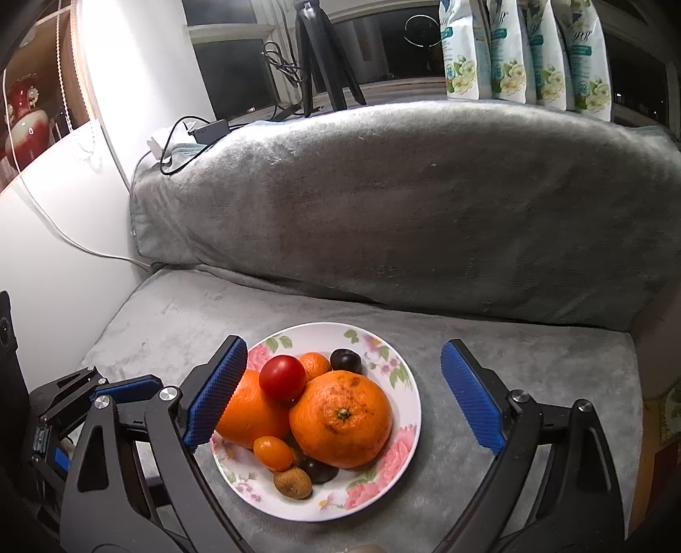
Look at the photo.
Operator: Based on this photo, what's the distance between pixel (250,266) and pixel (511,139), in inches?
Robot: 13.0 in.
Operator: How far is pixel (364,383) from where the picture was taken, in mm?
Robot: 168 mm.
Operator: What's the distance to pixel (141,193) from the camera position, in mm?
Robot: 389 mm.
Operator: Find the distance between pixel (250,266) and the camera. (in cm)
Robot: 34.6 cm.
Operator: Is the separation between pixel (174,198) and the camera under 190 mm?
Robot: No.
